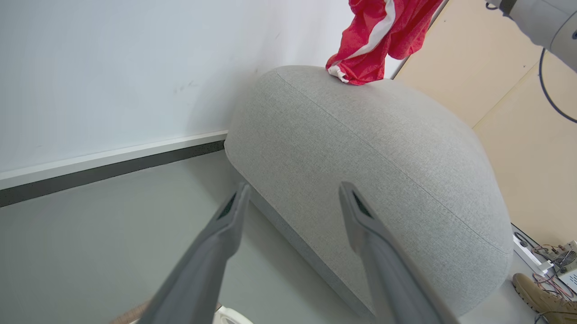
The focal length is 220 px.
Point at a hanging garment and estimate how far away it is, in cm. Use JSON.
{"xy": [378, 45], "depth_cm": 38.6}
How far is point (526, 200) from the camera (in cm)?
123.2
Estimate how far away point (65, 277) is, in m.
0.317
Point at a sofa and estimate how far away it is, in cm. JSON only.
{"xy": [361, 157], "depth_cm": 34.6}
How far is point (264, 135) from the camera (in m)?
0.422
